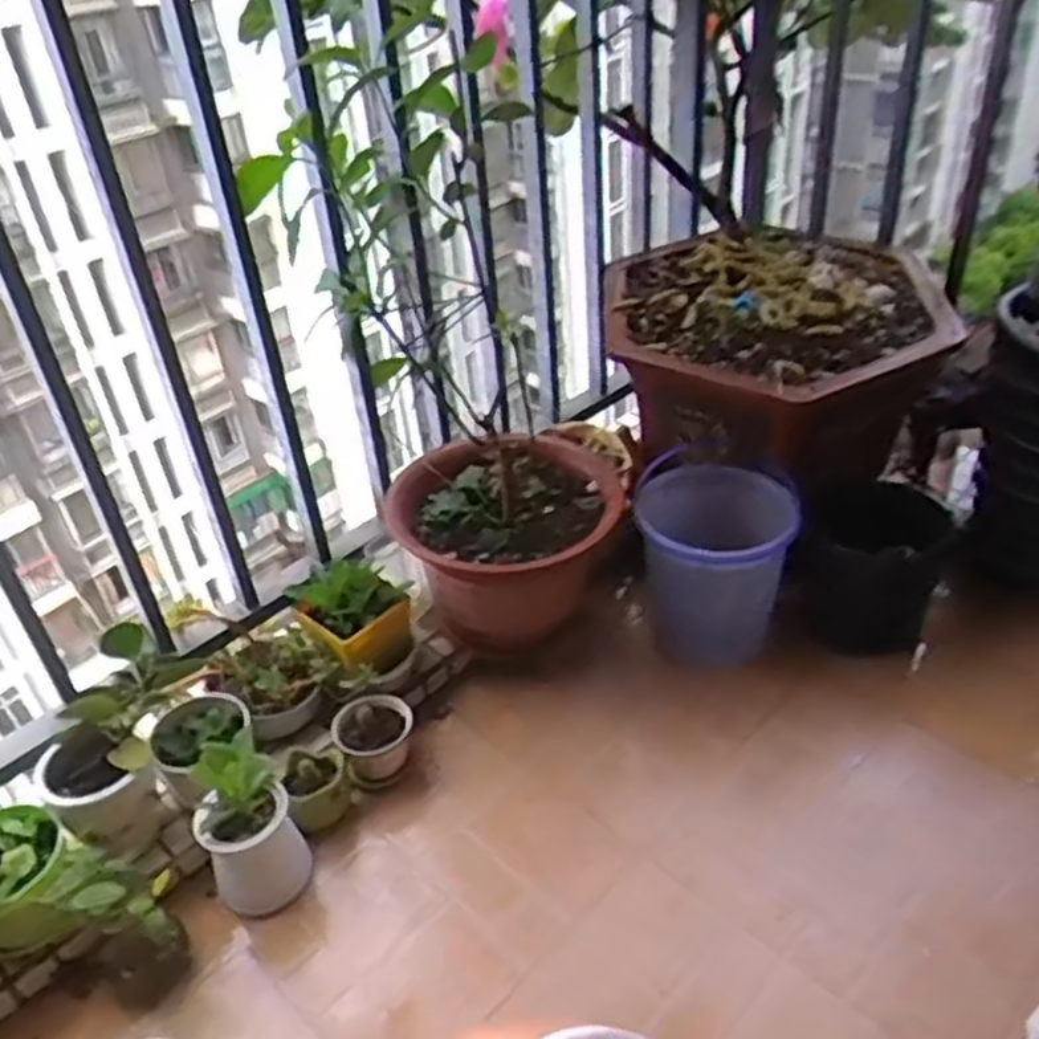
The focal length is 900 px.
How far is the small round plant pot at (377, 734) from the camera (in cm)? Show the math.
Opposite edges: (372, 694), (372, 784)
True size ~ 11.4 cm
Size in pixels = 784 - 694 = 90 px
Distance from the camera = focal length * true size / size in pixels = 900 * 11.4 / 90 = 114.0 cm
